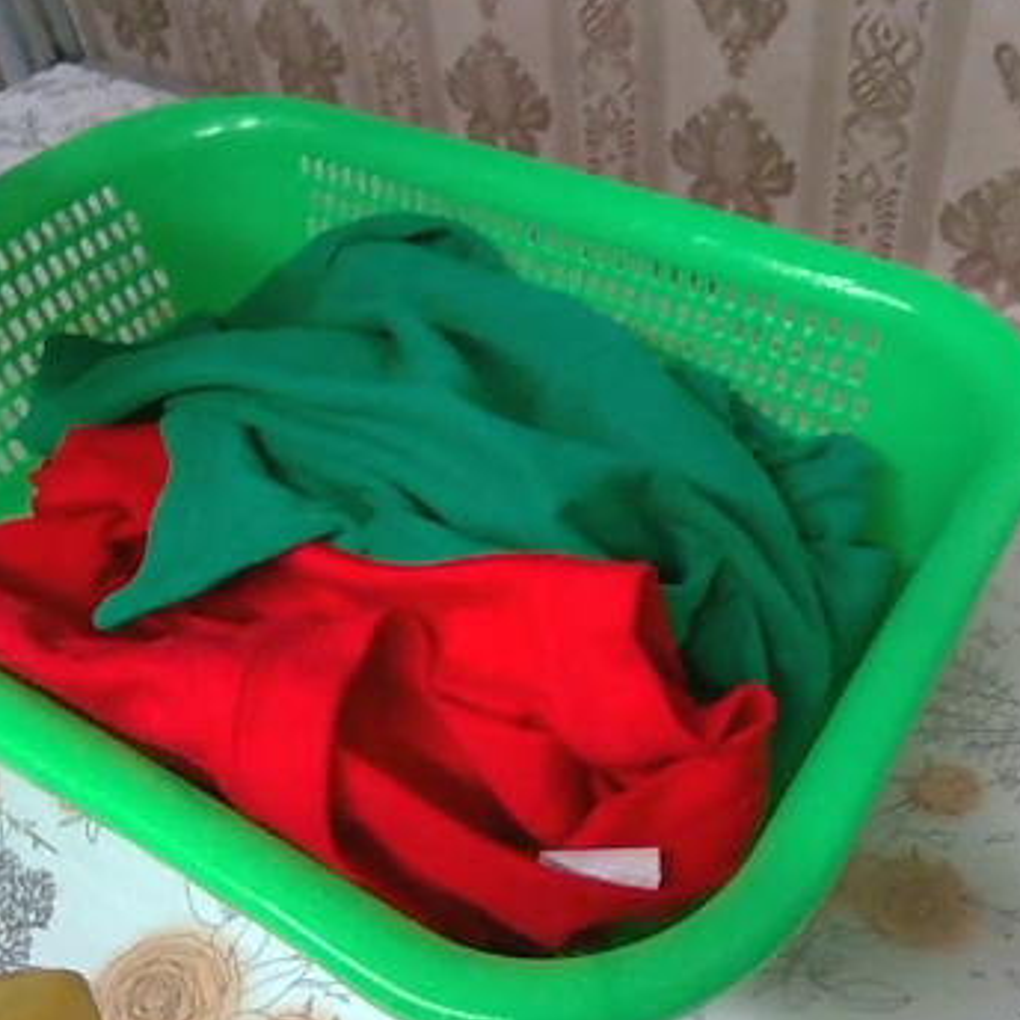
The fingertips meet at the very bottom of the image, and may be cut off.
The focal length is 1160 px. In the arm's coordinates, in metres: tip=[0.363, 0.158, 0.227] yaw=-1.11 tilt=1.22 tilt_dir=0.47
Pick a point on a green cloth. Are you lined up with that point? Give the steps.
Green cloth: at (398, 401)
Spot straight below the gripper: below the image
Offset right in the image ~ -0.071 m
Offset up in the image ~ 0.205 m
Image right, in the arm's axes = (cos(yaw), sin(yaw)) = (cos(-1.11), sin(-1.11)) = (0.445, -0.896)
Image up, in the arm's axes = (-sin(yaw), cos(yaw)) = (0.896, 0.445)
Move = offset right * image right + offset up * image up = -0.071 * (0.445, -0.896) + 0.205 * (0.896, 0.445) = (0.152, 0.155) m
Target = tip + move = (0.363, 0.158) + (0.152, 0.155) = (0.515, 0.313) m
Distance to move = sqrt(0.152**2 + 0.155**2) = 0.217 m
Lined up (within 0.02 m)? 0.217 >= 0.02, so no
